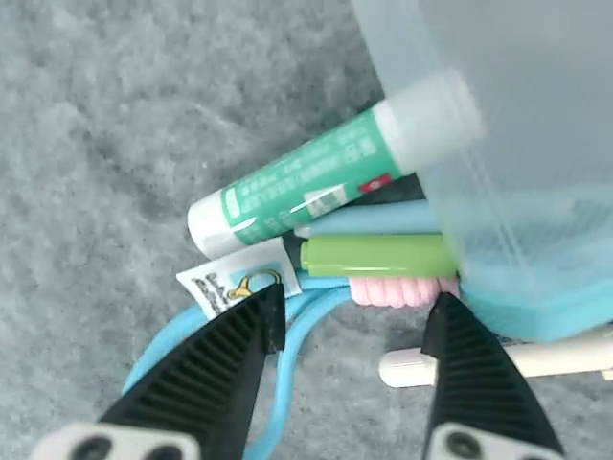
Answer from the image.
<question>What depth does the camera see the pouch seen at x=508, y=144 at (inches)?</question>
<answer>Roughly 4.6 inches.</answer>
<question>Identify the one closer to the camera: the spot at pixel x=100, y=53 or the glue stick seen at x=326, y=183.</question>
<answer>The glue stick seen at x=326, y=183.</answer>
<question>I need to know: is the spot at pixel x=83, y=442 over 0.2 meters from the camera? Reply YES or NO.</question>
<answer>NO.</answer>
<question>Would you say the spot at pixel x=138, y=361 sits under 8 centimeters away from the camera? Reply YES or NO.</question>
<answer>NO.</answer>
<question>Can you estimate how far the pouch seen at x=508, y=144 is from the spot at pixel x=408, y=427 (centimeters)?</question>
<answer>Roughly 10.1 centimeters.</answer>
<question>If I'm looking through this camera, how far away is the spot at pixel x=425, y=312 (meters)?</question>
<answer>Roughly 0.138 meters.</answer>
